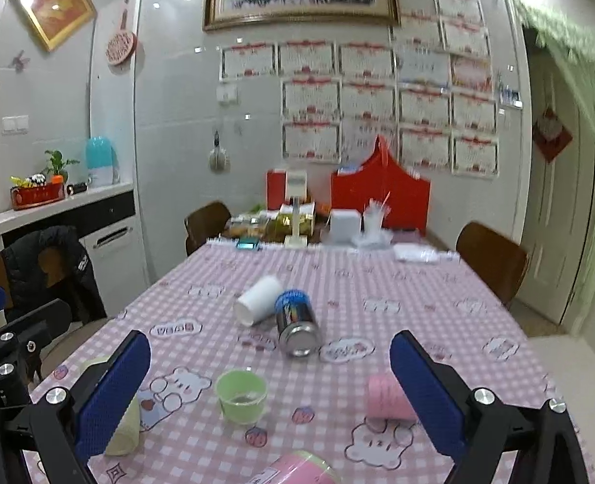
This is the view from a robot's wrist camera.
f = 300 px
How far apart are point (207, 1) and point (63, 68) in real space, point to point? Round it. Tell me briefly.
Straight-line distance, point (207, 1) to point (63, 68): 87 centimeters.
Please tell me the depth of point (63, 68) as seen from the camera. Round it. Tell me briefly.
The z-distance from the camera to point (63, 68) is 107 centimeters.
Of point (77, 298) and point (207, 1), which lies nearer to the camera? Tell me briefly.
Depth-wise, of point (77, 298) and point (207, 1), the nearer is point (77, 298).
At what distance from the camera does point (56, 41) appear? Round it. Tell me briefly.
Point (56, 41) sits 94 centimeters from the camera.
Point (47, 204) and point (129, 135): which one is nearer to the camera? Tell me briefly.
Measured from the camera, the closer of point (47, 204) and point (129, 135) is point (47, 204).
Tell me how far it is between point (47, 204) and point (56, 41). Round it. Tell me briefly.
The real-world distance between point (47, 204) and point (56, 41) is approximately 97 centimeters.
